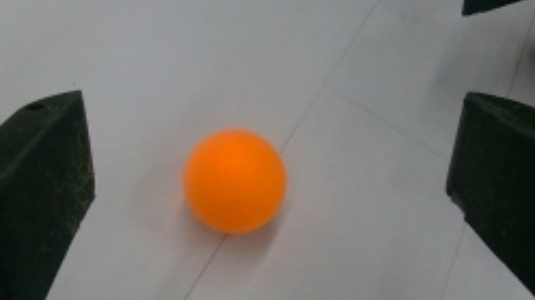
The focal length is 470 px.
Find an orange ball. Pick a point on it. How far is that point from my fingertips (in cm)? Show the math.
Where the fingertips would meet: pixel (262, 139), depth ≈ 10.8 cm
Orange ball: pixel (234, 182), depth ≈ 16.6 cm
Ahead = object depth - fingertip depth = 16.6 - 10.8 = 5.8 cm
Right of the fingertips ≈ -0.7 cm
Down from the fingertips ≈ 1.2 cm
Distance = √(ahead² + right² + down²) = √(5.8² + (-0.7)² + 1.2²) = 6.0 cm
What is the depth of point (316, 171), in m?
0.22
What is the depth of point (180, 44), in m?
0.24
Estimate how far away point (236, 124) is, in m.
0.22
